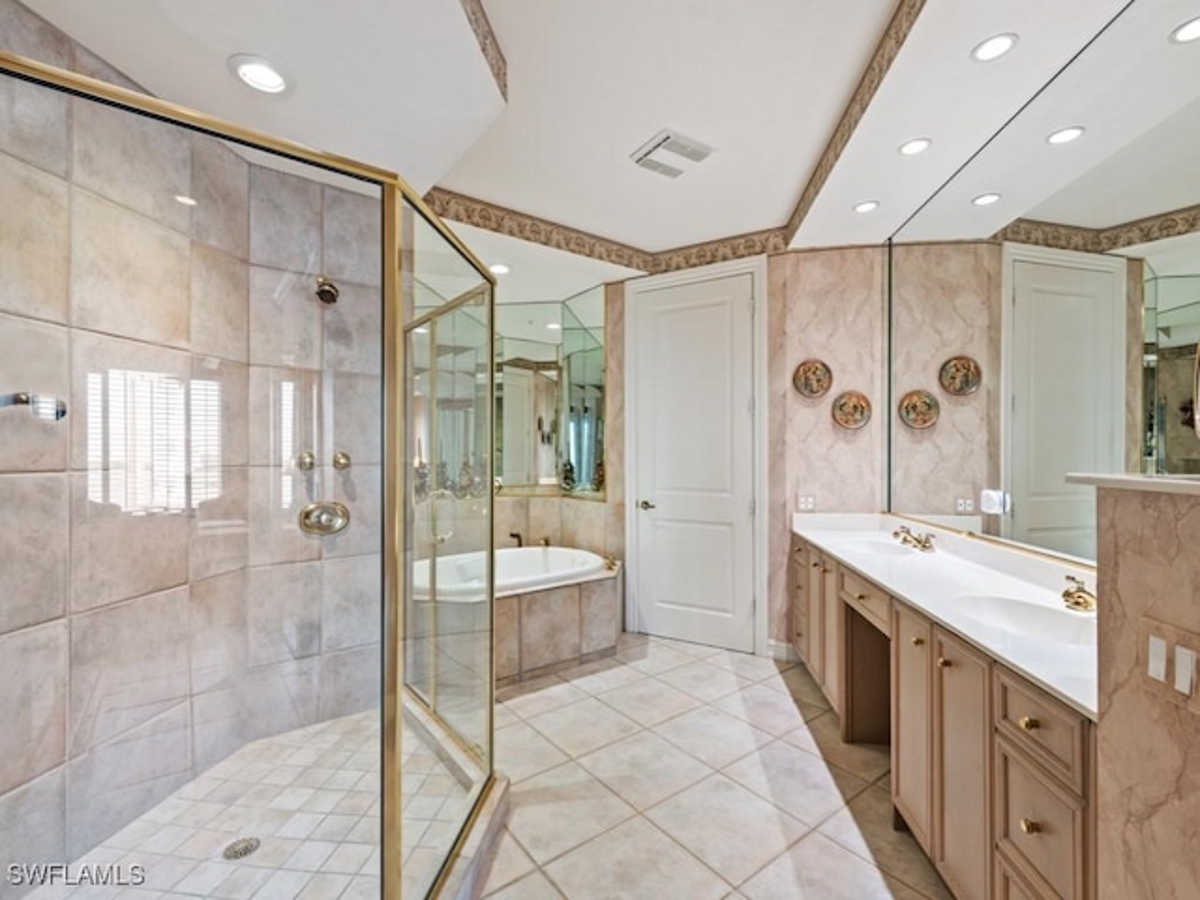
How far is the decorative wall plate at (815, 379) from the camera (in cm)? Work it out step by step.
Endpoints: (792, 378), (833, 378)
True size ≈ 25.0 cm
Size in the image = 833 - 792 = 41 px
Focal length ≈ 520 px
Depth = focal length * true size / size in the image = 520 * 25.0 / 41 = 317.1 cm
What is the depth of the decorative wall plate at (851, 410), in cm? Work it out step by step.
Endpoints: (831, 410), (872, 410)
True size ≈ 24.4 cm
Size in the image = 872 - 831 = 41 px
Depth = focal length * true size / size in the image = 520 * 24.4 / 41 = 309.5 cm
